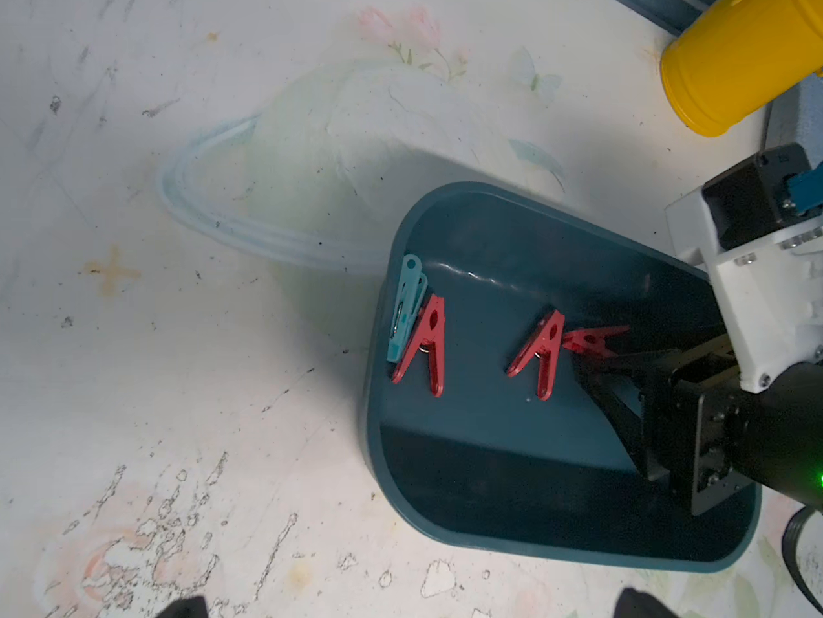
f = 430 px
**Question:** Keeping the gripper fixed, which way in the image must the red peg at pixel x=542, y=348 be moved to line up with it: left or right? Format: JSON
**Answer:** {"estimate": "left"}

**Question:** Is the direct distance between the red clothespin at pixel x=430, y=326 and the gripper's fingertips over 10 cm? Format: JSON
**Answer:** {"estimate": true}

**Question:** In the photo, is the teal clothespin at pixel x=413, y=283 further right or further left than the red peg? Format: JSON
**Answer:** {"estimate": "left"}

